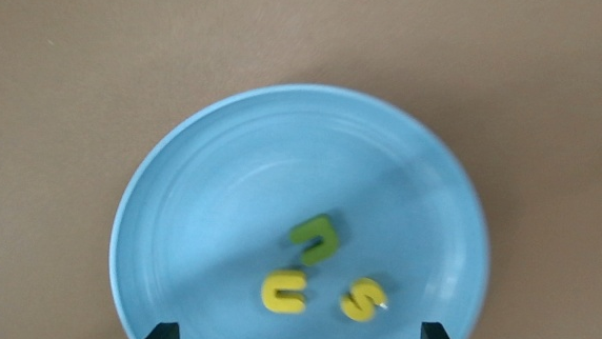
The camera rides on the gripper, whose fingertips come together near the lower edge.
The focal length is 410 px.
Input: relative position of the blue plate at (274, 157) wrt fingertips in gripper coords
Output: 1.9 centimetres left, 6.8 centimetres up and 6.3 centimetres forward, gripper frame.
